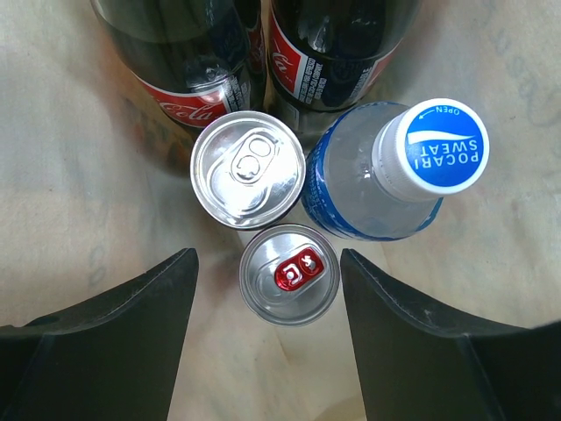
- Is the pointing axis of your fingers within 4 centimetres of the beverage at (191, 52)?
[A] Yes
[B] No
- [B] No
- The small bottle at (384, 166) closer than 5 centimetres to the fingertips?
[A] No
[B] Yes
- [A] No
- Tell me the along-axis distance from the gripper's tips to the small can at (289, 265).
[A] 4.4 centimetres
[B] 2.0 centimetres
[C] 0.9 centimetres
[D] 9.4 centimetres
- [C] 0.9 centimetres
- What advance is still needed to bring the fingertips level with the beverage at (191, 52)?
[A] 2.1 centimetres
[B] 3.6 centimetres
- [B] 3.6 centimetres
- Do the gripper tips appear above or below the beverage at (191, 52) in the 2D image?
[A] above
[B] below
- [B] below
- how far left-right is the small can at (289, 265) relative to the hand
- Right: 1.0 centimetres.
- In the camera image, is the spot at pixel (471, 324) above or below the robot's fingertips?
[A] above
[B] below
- [B] below
